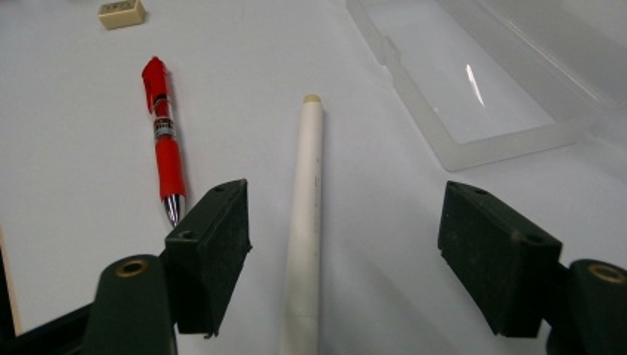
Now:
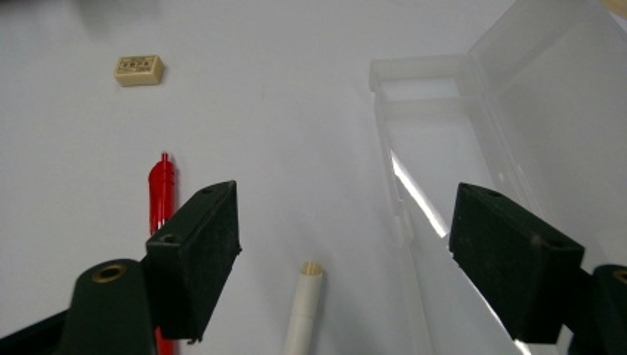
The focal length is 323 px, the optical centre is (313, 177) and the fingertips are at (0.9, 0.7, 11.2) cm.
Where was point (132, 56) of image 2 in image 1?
[114, 3]
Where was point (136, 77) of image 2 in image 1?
[120, 16]
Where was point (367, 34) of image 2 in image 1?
out of view
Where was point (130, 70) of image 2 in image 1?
[114, 10]
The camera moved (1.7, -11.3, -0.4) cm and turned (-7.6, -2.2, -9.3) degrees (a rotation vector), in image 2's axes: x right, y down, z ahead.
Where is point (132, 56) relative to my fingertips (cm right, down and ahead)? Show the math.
In image 1: (114, 3)
Lens distortion: small
With the camera's turn undone = (114, 3) rotated by (7.6, 2.2, 9.3) degrees = (149, -84)
Parallax in y = -84 − 56 = -140 px
Pixels from centre = -84 − 177 = -261 px
Depth = (focal length × move down − pixels from centre × move ahead) ÷ parallax = (323 × (-11.3) − (-261) × (-0.4)) ÷ (-140) = (-3649.9 − 104.4) ÷ (-140) = -3754.3 ÷ (-140) = 26.8 cm
Right of the camera ≈ -15.2 cm
Down from the camera ≈ -10.1 cm
Offset = (right, down, depth) − fingertips = (-15.2, -10.1, 26.8) − (0.9, 0.7, 11.2) = (-16.1, -10.8, 15.6) cm
Between the fingers? no
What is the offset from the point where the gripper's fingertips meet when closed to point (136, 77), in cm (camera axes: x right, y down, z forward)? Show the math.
In image 1: (120, 16)
Lens distortion: small
With the camera's turn undone = (120, 16) rotated by (7.6, 2.2, 9.3) degrees = (154, -68)
Parallax in y = -68 − 77 = -145 px
Pixels from centre = -68 − 177 = -245 px
Depth = (focal length × move down − pixels from centre × move ahead) ÷ parallax = (323 × (-11.3) − (-245) × (-0.4)) ÷ (-145) = (-3649.9 − 98) ÷ (-145) = -3747.9 ÷ (-145) = 25.8 cm
Right of the camera = (x − centre x) × depth ÷ focal length = (136 − 313) × 25.8 ÷ 323 = -14.1 cm
Down from the camera = (y − centre y) × depth ÷ focal length = (77 − 177) × 25.8 ÷ 323 = -8.0 cm
Offset = (right, down, depth) − fingertips = (-14.1, -8.0, 25.8) − (0.9, 0.7, 11.2) = (-15.0, -8.7, 14.6) cm
Between the fingers? no
